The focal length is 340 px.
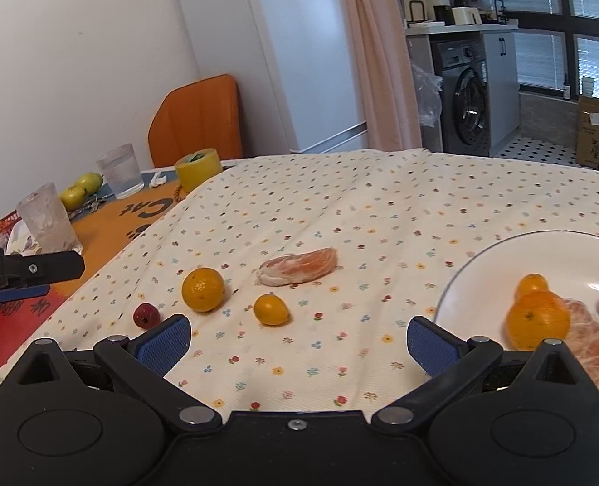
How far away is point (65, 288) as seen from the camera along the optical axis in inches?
15.38

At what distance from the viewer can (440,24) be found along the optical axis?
4.134 feet

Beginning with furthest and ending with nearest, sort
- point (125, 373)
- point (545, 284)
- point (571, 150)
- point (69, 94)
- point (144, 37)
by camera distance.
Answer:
1. point (571, 150)
2. point (144, 37)
3. point (69, 94)
4. point (545, 284)
5. point (125, 373)

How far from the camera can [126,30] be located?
39.48 inches

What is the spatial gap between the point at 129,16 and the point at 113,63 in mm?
210

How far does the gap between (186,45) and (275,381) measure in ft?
4.545

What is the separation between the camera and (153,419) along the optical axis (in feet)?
0.172

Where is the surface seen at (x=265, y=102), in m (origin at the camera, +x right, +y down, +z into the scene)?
(-0.107, -0.449, 1.011)

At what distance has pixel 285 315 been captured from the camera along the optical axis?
25.4cm

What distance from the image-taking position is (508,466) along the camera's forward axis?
0.037 meters

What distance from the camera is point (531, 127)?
2074 mm

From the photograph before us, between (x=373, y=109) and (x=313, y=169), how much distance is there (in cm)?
78.2

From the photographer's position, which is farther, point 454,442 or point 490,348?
point 490,348

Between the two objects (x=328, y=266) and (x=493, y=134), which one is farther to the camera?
(x=493, y=134)

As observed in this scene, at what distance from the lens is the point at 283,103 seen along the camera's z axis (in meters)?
0.960

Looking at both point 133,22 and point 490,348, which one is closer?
point 490,348

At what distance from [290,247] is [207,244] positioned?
11.2cm

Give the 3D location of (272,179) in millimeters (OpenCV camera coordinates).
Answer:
(-41, -96, 505)

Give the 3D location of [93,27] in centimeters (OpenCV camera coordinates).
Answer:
(-78.7, -81.8, 91.5)

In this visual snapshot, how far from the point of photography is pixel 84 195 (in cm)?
69.5

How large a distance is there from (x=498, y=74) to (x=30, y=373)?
2.406 meters

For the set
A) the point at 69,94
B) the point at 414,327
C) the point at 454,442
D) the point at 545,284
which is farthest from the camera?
the point at 69,94

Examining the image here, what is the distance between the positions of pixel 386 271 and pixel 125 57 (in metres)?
1.308
